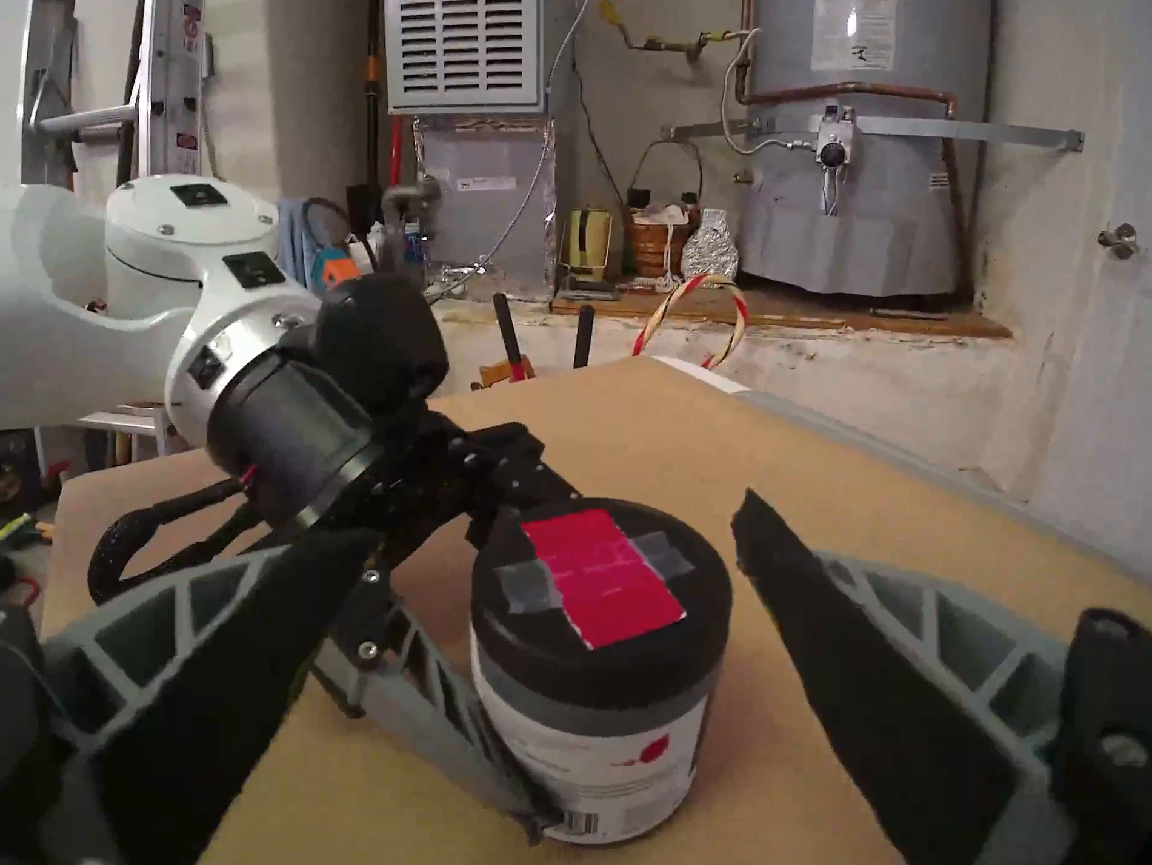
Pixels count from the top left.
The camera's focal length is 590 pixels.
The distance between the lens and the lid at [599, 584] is 15.2 centimetres.
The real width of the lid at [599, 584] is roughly 6.7 centimetres.
